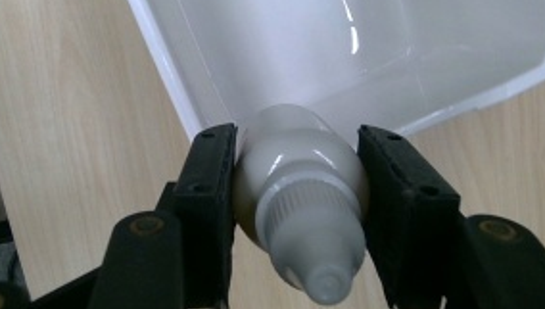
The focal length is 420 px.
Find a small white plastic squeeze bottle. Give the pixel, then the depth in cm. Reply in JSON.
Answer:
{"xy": [300, 185], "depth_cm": 8.3}

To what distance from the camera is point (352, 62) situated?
312 mm

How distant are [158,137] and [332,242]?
0.251 m

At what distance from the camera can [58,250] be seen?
1.018ft

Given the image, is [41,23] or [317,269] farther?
[41,23]

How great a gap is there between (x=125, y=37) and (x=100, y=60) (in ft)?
0.079

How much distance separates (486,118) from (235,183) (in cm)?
30.8

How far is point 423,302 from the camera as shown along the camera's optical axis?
0.271 ft

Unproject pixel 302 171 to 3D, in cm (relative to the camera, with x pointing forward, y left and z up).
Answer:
(8.5, -0.6, -0.3)

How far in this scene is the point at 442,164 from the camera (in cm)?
34.5

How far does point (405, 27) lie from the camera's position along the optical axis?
311mm

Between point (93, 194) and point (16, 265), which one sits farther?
point (16, 265)

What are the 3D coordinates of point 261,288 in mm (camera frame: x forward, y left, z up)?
(346, 9, -108)

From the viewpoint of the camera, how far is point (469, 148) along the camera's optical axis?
34.5 cm

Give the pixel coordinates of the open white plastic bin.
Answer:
(465, 12)

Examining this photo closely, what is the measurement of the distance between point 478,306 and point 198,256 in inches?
1.82

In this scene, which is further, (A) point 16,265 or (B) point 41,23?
(A) point 16,265

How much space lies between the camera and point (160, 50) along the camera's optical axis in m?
0.165

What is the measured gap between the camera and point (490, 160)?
1.150ft
